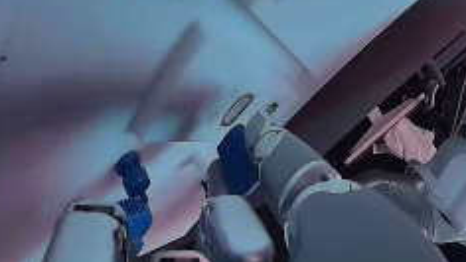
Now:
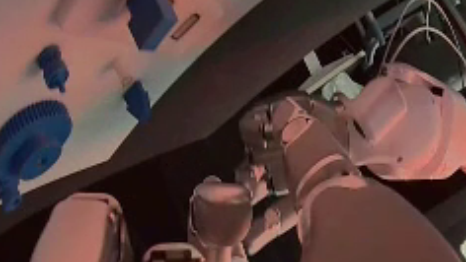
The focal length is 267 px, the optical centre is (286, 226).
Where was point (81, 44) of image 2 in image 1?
[160, 149]
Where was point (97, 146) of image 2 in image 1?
[175, 228]
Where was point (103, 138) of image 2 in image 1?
[180, 221]
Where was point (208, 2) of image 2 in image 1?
[285, 91]
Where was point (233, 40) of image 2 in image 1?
[307, 115]
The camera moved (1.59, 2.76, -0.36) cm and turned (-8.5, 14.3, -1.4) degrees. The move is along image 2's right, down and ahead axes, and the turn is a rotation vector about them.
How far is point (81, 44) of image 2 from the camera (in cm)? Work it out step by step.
In image 1: (160, 149)
Lens distortion: too large to triangulate
Depth by eye ~ 11.2 cm
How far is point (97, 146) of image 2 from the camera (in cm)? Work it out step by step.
In image 1: (175, 228)
Lens distortion: too large to triangulate
Depth by eye ~ 23.9 cm
